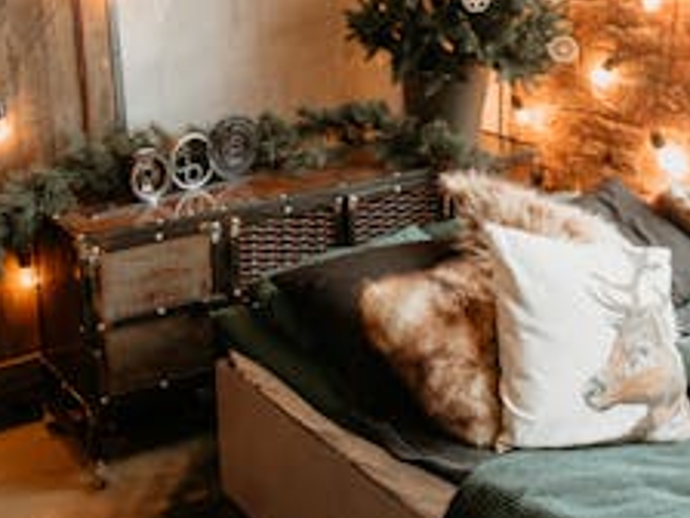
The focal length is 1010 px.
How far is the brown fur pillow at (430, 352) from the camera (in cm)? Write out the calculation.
Opposite edges: (467, 255), (467, 444)
True size ~ 37.8 cm
Size in the image = 444 - 255 = 189 px
Distance from the camera = focal length * true size / size in the image = 1010 * 37.8 / 189 = 202.0 cm
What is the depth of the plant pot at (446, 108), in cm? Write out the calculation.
Opposite edges: (400, 83), (492, 83)
True size ~ 29.4 cm
Size in the image = 492 - 400 = 92 px
Distance from the camera = focal length * true size / size in the image = 1010 * 29.4 / 92 = 322.8 cm
